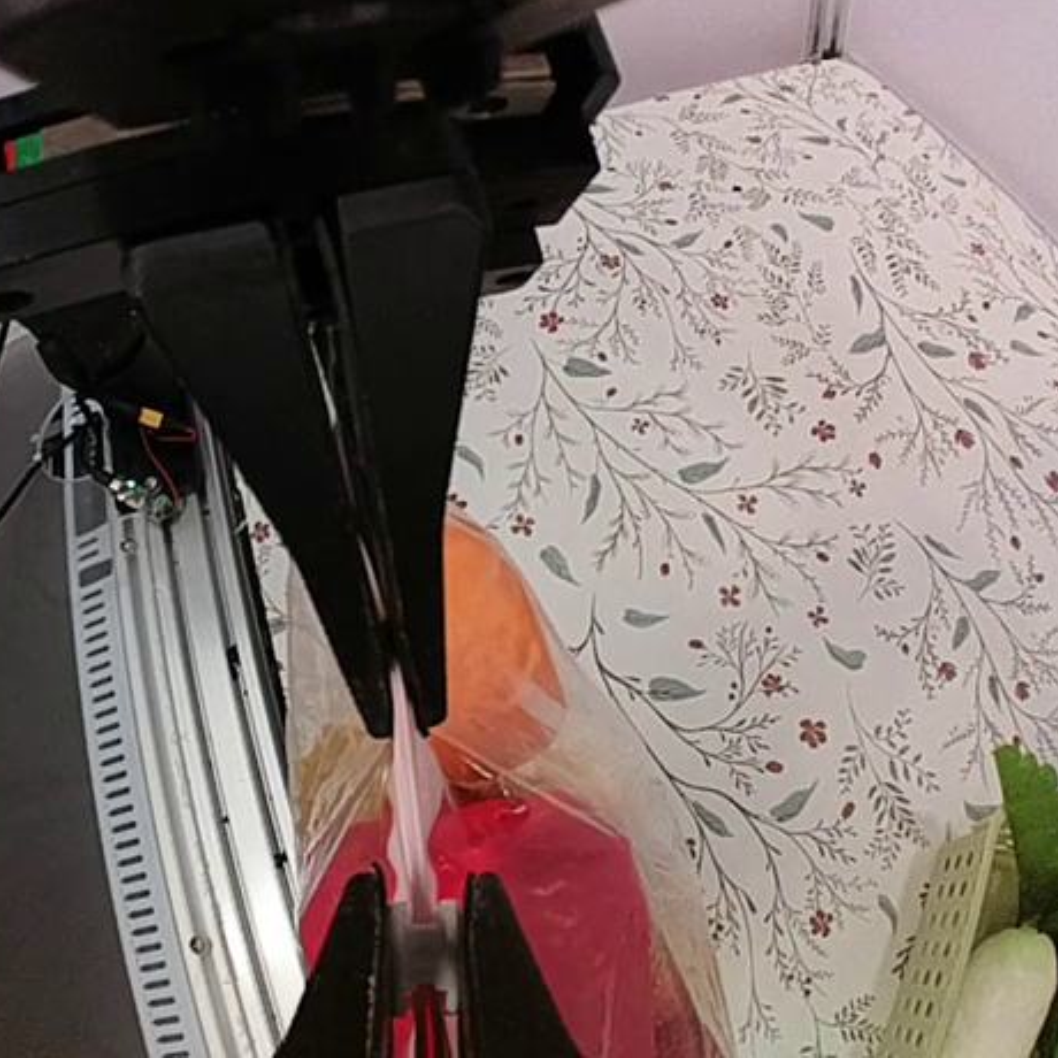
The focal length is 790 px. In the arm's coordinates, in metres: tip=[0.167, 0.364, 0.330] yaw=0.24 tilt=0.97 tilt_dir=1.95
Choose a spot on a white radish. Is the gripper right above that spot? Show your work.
White radish: at (1006, 990)
Spot straight below the gripper: (424, 903)
Offset right in the picture ≈ 0.216 m
Offset up in the picture ≈ -0.080 m
Picture right, in the arm's axes = (cos(yaw), sin(yaw)) = (cos(0.24), sin(0.24)) = (0.971, 0.238)
Picture up, in the arm's axes = (-sin(yaw), cos(yaw)) = (-0.238, 0.971)
Move = offset right * picture right + offset up * picture up = 0.216 * (0.971, 0.238) + (-0.080) * (-0.238, 0.971) = (0.229, -0.026) m
Goal = tip + move = (0.167, 0.364) + (0.229, -0.026) = (0.396, 0.338) m
Length of the move = sqrt(0.229^2 + (-0.026)^2) = 0.230 m
Lined up (within 0.02 m)? 0.230 >= 0.02, so no
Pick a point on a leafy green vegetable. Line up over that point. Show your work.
Leafy green vegetable: at (1047, 829)
Spot straight below the gripper: (424, 903)
Offset right in the picture ≈ 0.235 m
Offset up in the picture ≈ -0.008 m (measured parallel to the ground, though from here the point appears above the landing spot)
Picture right, in the arm's axes = (cos(yaw), sin(yaw)) = (cos(0.24), sin(0.24)) = (0.971, 0.238)
Picture up, in the arm's axes = (-sin(yaw), cos(yaw)) = (-0.238, 0.971)
Move = offset right * picture right + offset up * picture up = 0.235 * (0.971, 0.238) + (-0.008) * (-0.238, 0.971) = (0.230, 0.048) m
Goal = tip + move = (0.167, 0.364) + (0.230, 0.048) = (0.397, 0.412) m
Length of the move = sqrt(0.230^2 + 0.048^2) = 0.235 m
Lined up before the move (within 0.02 m)? 0.235 >= 0.02, so no
